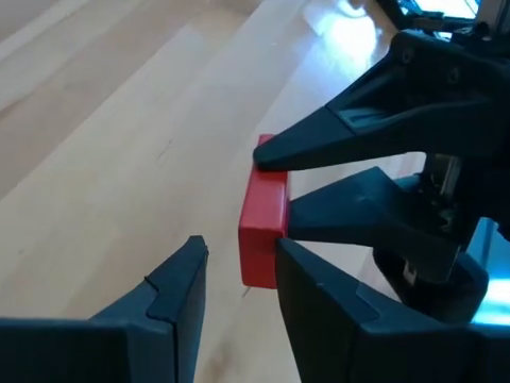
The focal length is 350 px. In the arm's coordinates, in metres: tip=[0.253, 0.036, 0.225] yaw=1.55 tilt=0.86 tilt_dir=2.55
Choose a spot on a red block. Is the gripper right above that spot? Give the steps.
Red block: at (262, 223)
Spot straight below the gripper: (78, 294)
Error right in the picture ≈ 0.008 m
Error up in the picture ≈ 0.010 m
Picture right, in the arm's axes = (cos(yaw), sin(yaw)) = (cos(1.55), sin(1.55)) = (0.021, 1.000)
Picture up, in the arm's axes = (-sin(yaw), cos(yaw)) = (-1.000, 0.021)
Move = error right × picture right + error up × picture up = 0.008 × (0.021, 1.000) + 0.010 × (-1.000, 0.021) = (-0.010, 0.008) m
Target = tip + move = (0.253, 0.036) + (-0.010, 0.008) = (0.243, 0.044) m
Distance to move = √((-0.010)² + 0.008²) = 0.013 m
Lined up (within 0.02 m)? 0.013 < 0.02, so yes
